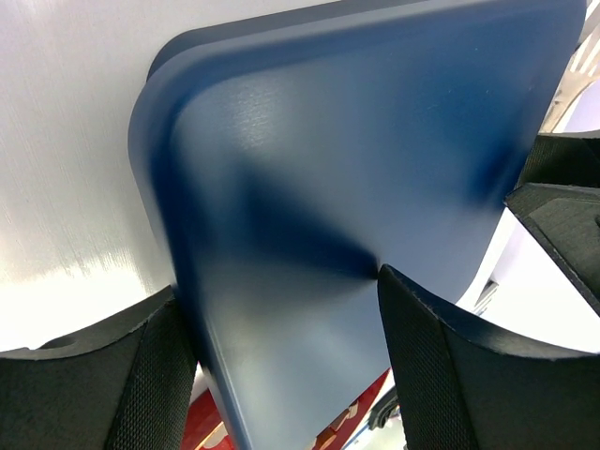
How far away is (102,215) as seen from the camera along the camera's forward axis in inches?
5.05

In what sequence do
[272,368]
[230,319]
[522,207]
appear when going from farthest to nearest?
1. [522,207]
2. [272,368]
3. [230,319]

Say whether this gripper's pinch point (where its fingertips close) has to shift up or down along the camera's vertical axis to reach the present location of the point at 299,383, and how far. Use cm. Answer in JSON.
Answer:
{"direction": "down", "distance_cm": 4.4}

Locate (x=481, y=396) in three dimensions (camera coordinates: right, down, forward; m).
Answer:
(0.032, 0.030, 0.064)

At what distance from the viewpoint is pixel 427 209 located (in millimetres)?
152

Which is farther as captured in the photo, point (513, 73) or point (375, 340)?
point (375, 340)

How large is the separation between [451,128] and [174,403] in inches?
5.08

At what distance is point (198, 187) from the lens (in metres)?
0.079

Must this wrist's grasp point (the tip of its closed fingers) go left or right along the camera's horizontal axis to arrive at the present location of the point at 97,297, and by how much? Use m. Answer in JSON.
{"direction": "left", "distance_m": 0.076}

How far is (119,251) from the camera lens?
140 mm

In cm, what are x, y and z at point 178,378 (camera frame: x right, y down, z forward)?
(-3.5, 4.4, 10.5)

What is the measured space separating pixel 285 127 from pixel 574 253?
150 millimetres

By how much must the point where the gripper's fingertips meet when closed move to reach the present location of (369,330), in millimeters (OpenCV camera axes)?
(35, 29, 20)

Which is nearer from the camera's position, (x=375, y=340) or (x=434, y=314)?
(x=434, y=314)

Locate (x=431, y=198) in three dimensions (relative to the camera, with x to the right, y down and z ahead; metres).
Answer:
(0.053, -0.012, 0.150)

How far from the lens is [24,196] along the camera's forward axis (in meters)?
0.109

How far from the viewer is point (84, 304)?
14.1 centimetres

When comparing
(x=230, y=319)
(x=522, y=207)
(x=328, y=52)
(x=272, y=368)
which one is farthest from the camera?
(x=522, y=207)

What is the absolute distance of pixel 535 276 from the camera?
717mm

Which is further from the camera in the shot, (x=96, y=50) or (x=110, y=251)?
(x=110, y=251)

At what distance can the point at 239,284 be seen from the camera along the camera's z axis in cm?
10.1

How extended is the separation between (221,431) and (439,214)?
18.2 cm

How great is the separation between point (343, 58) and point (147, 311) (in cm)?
7.9

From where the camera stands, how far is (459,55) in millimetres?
117

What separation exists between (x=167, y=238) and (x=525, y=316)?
870 mm

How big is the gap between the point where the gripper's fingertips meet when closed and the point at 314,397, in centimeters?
5.9

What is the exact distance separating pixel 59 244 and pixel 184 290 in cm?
6.1
